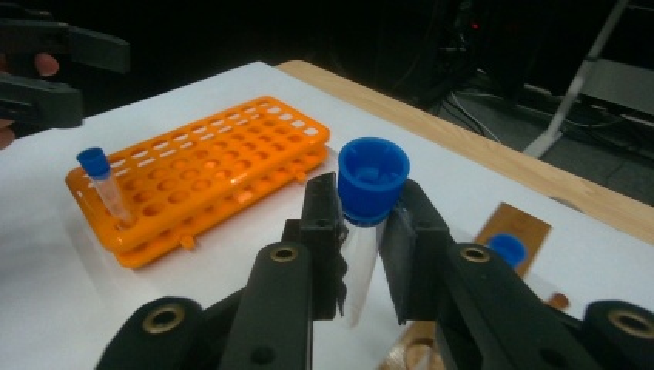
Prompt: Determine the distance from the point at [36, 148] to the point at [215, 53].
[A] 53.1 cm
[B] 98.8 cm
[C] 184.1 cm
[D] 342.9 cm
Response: [B] 98.8 cm

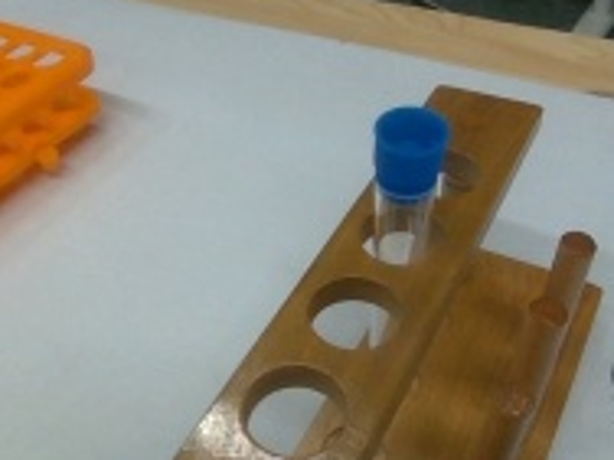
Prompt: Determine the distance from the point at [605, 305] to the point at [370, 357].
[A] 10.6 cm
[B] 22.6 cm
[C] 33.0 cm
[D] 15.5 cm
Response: [D] 15.5 cm

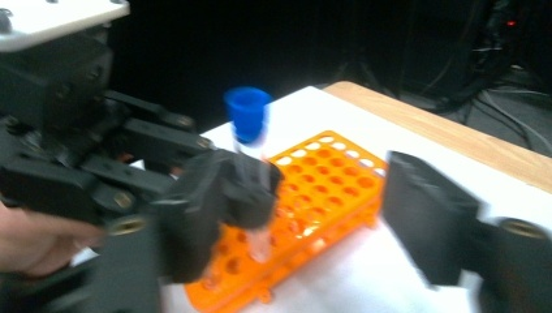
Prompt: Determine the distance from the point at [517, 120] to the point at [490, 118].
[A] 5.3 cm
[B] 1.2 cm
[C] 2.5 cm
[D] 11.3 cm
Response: [D] 11.3 cm

